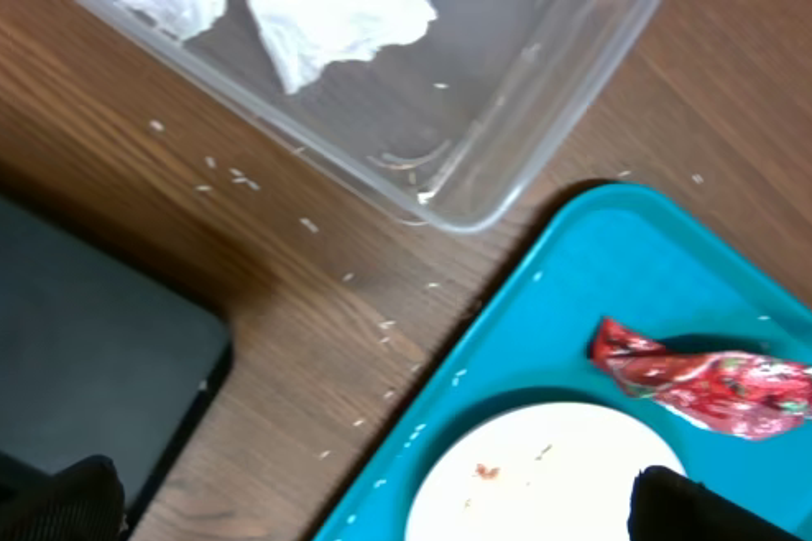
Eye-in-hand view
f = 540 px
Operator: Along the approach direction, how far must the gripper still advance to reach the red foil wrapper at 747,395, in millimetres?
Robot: I'd say 185 mm.
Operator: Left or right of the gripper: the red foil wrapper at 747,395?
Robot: For the red foil wrapper at 747,395, it's right.
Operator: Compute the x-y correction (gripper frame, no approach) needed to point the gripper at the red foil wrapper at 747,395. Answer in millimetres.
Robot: Go 218 mm right and 118 mm down.
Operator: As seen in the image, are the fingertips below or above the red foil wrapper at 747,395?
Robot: In the image, the fingertips are below the red foil wrapper at 747,395.
